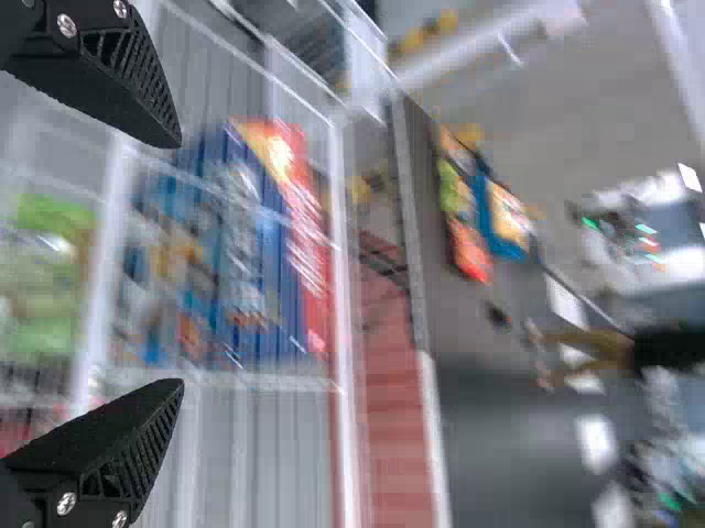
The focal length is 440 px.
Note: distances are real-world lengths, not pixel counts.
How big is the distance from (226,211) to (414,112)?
98.3 centimetres

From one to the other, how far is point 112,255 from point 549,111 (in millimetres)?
1610

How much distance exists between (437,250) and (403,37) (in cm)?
129.4

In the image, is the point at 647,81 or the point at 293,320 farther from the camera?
the point at 647,81

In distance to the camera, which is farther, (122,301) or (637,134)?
(637,134)

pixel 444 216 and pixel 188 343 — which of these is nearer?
pixel 188 343

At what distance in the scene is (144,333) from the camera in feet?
1.492

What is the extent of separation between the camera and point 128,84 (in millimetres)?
119

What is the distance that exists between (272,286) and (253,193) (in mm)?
102

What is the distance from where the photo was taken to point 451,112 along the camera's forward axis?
1.605 metres

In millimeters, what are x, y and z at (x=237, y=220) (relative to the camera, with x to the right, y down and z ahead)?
(-126, -43, 455)

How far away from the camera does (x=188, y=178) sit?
1.541 ft

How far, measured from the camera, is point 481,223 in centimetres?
139.2

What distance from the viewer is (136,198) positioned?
0.498 metres

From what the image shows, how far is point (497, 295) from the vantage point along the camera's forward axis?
146.6 centimetres

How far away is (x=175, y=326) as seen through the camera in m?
0.445

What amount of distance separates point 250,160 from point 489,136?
55.43 inches

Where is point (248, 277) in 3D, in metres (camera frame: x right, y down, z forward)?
(-0.112, 0.017, 0.445)

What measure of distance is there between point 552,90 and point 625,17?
0.913 feet

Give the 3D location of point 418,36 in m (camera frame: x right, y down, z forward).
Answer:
(0.273, -1.018, 1.948)

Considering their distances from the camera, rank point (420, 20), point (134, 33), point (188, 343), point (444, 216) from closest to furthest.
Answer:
point (134, 33), point (188, 343), point (444, 216), point (420, 20)

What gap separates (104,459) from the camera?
108mm

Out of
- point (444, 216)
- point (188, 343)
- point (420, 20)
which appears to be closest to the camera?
point (188, 343)
